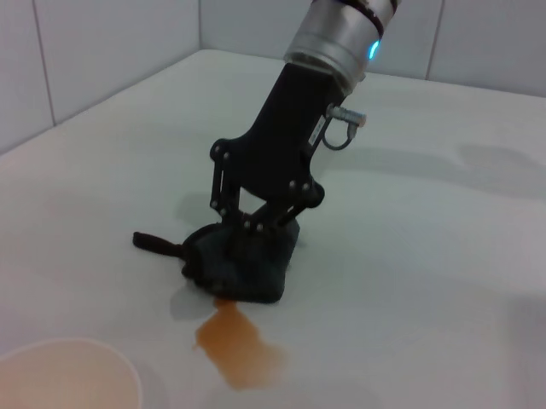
Prompt: Estimate how far from the lens the spot at pixel 193,256 is. Give it in cm.
Response: 37.1 centimeters

Prompt: How far away does the spot at pixel 476,39 sit from the point where this was shot in cm?
Response: 77.9 centimeters

Prompt: Depth difference? the spot at pixel 173,71 vs. the spot at pixel 115,192. Give it in cm.
Response: 30.6 centimeters

Prompt: What's nearer the camera in this picture, the spot at pixel 84,248 or the spot at pixel 206,196?
Response: the spot at pixel 84,248

